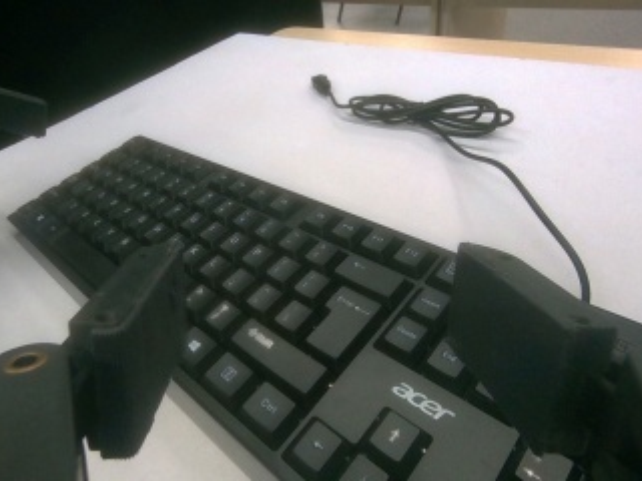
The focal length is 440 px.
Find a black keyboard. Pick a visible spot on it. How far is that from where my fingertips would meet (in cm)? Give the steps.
Where the fingertips would meet: pixel (312, 266), depth ≈ 11.2 cm
Black keyboard: pixel (322, 367), depth ≈ 17.6 cm
Ahead = object depth - fingertip depth = 17.6 - 11.2 = 6.4 cm
Right of the fingertips ≈ 0.9 cm
Down from the fingertips ≈ 4.5 cm
Total distance = √(ahead² + right² + down²) = √(6.4² + 0.9² + 4.5²) = 7.9 cm
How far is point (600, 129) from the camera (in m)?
0.291
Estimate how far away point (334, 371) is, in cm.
17.8
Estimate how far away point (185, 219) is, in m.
0.276
